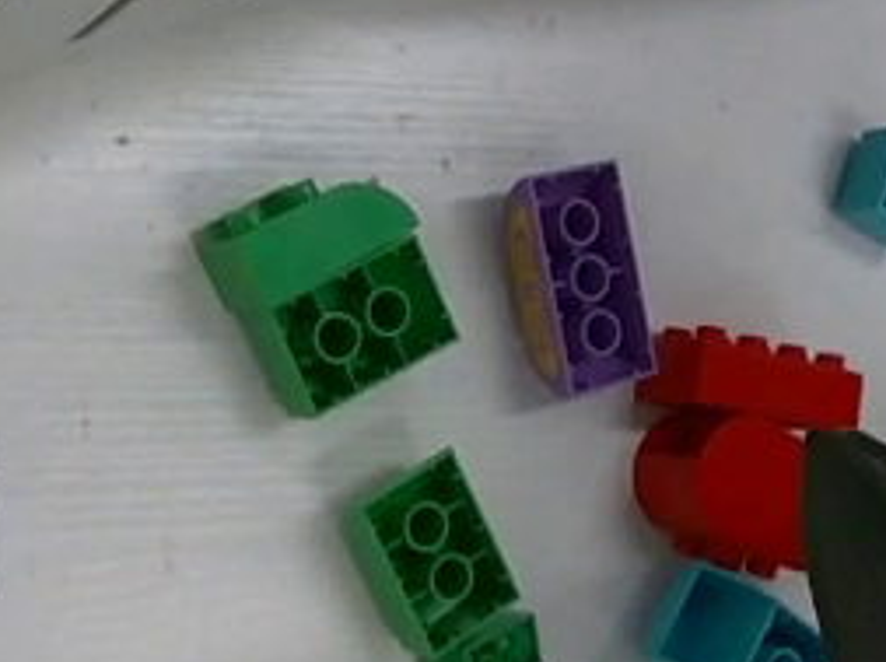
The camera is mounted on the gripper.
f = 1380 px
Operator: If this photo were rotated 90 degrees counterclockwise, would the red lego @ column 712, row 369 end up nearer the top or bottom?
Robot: top
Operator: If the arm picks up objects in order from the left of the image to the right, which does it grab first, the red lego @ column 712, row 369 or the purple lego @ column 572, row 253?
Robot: the purple lego
